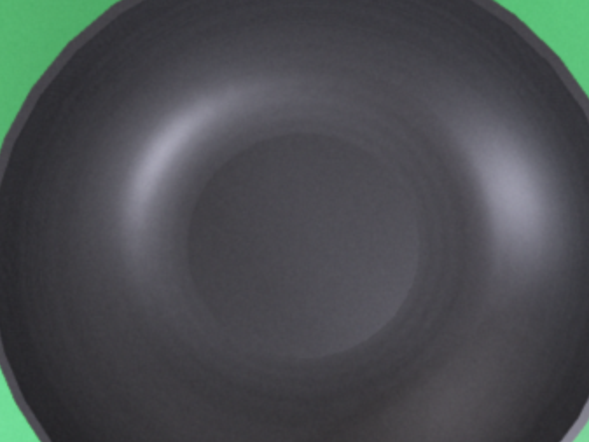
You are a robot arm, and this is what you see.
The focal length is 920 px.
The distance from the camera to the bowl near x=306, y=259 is 297 millimetres.
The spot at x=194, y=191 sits 292 millimetres from the camera.
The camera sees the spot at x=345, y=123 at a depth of 287 millimetres.
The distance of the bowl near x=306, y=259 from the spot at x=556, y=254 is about 77 millimetres.
